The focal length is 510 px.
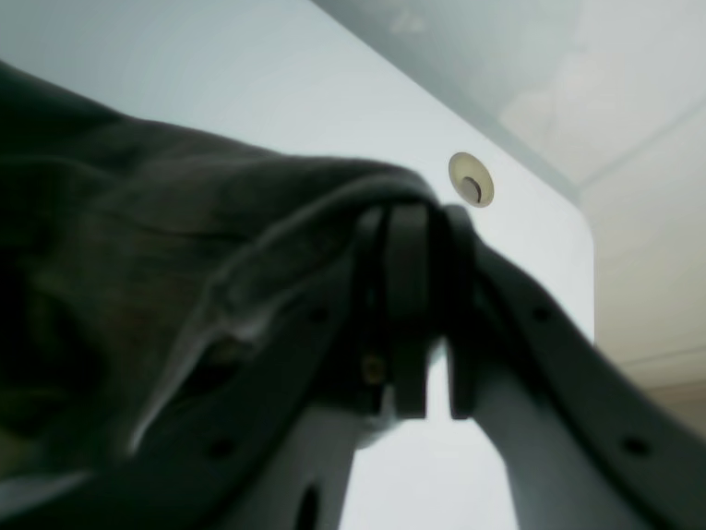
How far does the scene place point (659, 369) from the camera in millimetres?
1161

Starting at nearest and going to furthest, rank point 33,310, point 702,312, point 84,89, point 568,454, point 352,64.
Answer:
point 568,454 → point 33,310 → point 84,89 → point 352,64 → point 702,312

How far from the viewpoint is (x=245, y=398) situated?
0.230 ft

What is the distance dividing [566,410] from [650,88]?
0.648 m

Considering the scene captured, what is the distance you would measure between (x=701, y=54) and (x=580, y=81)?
13.4 cm

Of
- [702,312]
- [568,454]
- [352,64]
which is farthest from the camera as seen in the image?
[702,312]

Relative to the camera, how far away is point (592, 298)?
583 mm

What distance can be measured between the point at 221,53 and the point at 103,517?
42.2cm

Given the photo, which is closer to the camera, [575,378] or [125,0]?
[575,378]

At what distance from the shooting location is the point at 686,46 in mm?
513

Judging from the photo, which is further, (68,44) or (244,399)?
(68,44)

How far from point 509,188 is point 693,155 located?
29.1cm

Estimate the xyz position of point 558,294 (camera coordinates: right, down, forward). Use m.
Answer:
(0.235, 0.033, 0.550)

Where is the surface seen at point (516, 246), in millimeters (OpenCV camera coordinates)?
(180, -20, 536)

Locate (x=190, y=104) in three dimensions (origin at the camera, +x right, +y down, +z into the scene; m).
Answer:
(-0.116, -0.117, 0.391)

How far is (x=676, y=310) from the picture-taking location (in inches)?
36.91

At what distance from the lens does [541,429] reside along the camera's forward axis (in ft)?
0.221

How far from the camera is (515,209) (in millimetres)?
560

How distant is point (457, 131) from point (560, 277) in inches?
8.11

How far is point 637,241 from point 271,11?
26.25 inches

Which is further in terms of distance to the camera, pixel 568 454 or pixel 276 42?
pixel 276 42

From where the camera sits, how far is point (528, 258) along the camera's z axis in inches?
21.31

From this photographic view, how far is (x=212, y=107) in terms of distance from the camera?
0.400 m
